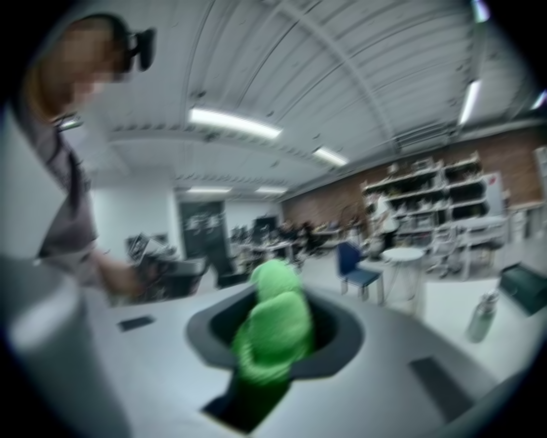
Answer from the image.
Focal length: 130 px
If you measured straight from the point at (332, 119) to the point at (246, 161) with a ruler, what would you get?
217cm
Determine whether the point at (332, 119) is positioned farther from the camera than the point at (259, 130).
yes
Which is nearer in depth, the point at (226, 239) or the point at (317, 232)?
the point at (317, 232)
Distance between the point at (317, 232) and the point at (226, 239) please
373cm
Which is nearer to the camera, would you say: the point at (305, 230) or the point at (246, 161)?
the point at (246, 161)
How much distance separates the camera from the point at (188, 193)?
415cm
